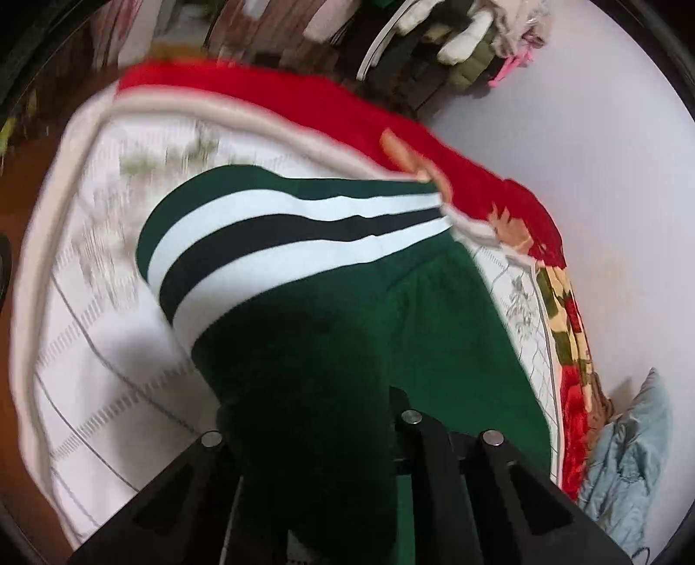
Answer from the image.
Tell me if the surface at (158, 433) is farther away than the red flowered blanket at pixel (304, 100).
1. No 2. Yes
1
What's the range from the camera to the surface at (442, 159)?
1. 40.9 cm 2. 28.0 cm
1
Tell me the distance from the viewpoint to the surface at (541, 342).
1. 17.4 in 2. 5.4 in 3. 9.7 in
1
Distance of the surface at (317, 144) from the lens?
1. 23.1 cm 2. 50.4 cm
1
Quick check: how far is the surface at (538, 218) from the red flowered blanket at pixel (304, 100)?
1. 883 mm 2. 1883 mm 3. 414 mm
1
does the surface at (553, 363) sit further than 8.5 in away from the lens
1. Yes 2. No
1
